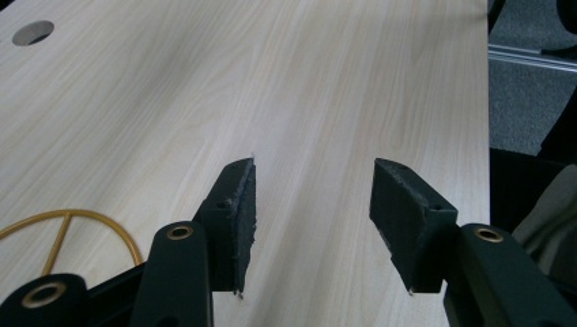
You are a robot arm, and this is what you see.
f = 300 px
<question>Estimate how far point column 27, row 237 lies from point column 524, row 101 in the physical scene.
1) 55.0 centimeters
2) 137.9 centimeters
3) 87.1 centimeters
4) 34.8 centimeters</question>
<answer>2</answer>
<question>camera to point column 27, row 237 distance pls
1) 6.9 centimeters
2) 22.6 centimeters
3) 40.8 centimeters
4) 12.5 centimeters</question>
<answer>2</answer>
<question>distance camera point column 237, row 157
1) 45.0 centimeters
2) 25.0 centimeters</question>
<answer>2</answer>
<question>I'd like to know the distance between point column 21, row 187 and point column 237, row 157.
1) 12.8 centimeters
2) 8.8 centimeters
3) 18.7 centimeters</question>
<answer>3</answer>
